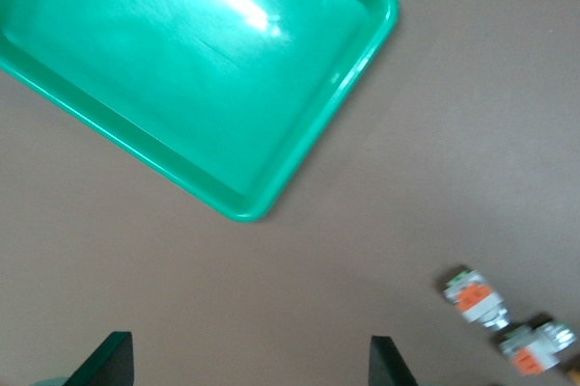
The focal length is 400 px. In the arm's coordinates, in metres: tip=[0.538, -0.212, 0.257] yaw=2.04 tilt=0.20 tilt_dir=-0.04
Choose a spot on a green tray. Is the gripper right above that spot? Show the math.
Green tray: pixel (213, 62)
Spot straight below the gripper: (291, 201)
Offset right in the picture ~ -0.073 m
Offset up in the picture ~ 0.138 m
Picture right, in the arm's axes = (cos(yaw), sin(yaw)) = (cos(2.04), sin(2.04)) = (-0.452, 0.892)
Picture up, in the arm's axes = (-sin(yaw), cos(yaw)) = (-0.892, -0.452)
Move = offset right * picture right + offset up * picture up = -0.073 * (-0.452, 0.892) + 0.138 * (-0.892, -0.452) = (-0.090, -0.127) m
Target = tip + move = (0.538, -0.212) + (-0.090, -0.127) = (0.448, -0.339) m
Distance to move = sqrt((-0.090)**2 + (-0.127)**2) = 0.156 m
Lined up (within 0.02 m)? 0.156 >= 0.02, so no
